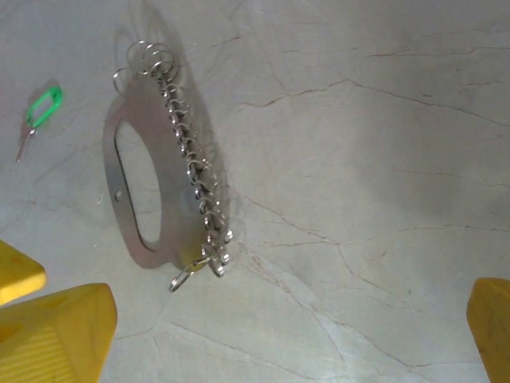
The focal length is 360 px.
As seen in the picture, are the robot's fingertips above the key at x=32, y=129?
No.
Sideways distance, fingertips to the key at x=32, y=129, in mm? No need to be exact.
Just about 236 mm left.
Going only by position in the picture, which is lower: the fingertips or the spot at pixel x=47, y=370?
In the picture, the spot at pixel x=47, y=370 appears lower than the fingertips.
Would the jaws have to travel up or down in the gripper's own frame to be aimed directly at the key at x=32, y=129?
The gripper should go down.
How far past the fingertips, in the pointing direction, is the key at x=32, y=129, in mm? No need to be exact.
239 mm along the approach axis.
